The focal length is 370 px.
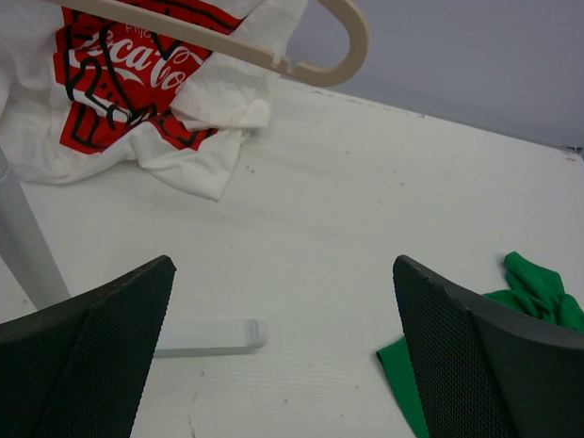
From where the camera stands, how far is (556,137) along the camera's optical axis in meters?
0.88

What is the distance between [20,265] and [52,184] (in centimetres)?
27.9

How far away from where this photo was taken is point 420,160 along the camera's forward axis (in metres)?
0.68

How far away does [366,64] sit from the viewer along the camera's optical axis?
28.25 inches

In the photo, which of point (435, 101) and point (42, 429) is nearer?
point (42, 429)

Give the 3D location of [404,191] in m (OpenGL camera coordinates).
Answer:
(0.192, 0.047, -0.623)

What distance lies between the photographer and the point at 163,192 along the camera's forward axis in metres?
0.49

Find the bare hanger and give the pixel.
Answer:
(356, 38)

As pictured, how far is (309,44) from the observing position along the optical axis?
683 mm

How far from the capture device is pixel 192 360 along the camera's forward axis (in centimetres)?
38.7

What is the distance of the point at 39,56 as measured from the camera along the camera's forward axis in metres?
0.44

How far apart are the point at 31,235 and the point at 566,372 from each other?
0.25 meters

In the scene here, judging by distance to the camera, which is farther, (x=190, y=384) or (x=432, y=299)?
(x=190, y=384)

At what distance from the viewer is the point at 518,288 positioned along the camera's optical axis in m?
0.56

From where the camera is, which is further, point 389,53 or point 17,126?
point 389,53

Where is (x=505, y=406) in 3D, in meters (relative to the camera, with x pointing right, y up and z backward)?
(0.044, -0.039, -0.074)

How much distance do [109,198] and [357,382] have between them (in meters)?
0.38

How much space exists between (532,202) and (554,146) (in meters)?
0.31
